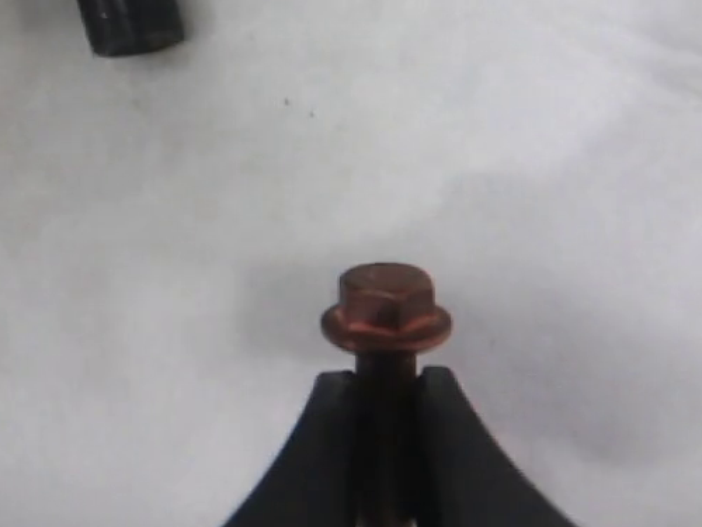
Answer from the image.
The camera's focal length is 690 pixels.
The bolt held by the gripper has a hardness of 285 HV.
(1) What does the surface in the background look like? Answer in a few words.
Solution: Plain and whitish-grey
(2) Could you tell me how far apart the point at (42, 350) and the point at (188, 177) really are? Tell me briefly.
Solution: approx 5.2 centimetres
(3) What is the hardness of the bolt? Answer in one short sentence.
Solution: The bolt has a hardness of 285 HV.
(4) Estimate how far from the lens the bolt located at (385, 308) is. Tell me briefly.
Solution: The bolt located at (385, 308) sits about 9.8 centimetres away.
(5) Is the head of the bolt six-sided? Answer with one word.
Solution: Yes
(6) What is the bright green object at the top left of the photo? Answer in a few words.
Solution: It's black, not green; a cylinder-like object
